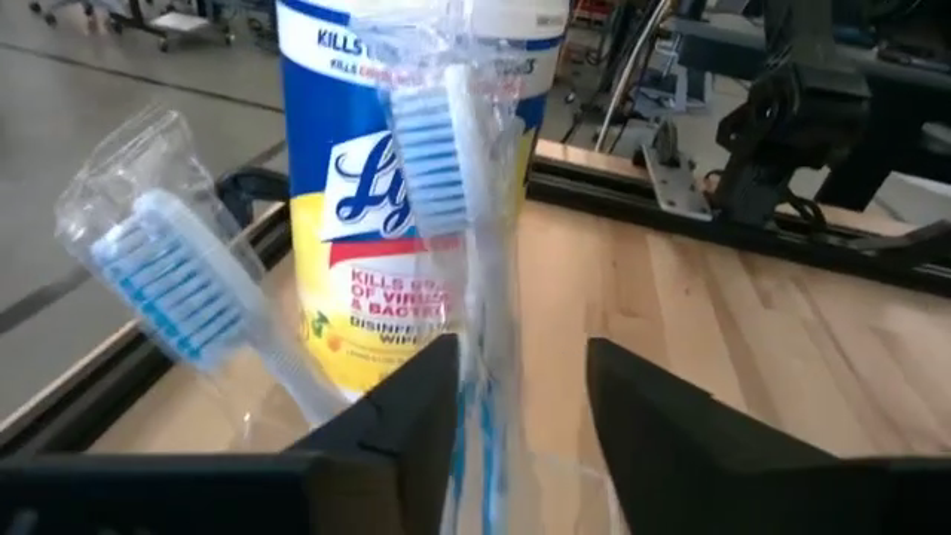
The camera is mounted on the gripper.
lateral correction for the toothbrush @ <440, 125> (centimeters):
1.9 left
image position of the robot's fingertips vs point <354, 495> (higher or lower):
higher
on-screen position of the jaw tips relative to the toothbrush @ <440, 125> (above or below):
below
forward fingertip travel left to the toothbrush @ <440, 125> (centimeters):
2.2
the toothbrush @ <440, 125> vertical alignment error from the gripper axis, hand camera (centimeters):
4.9 up
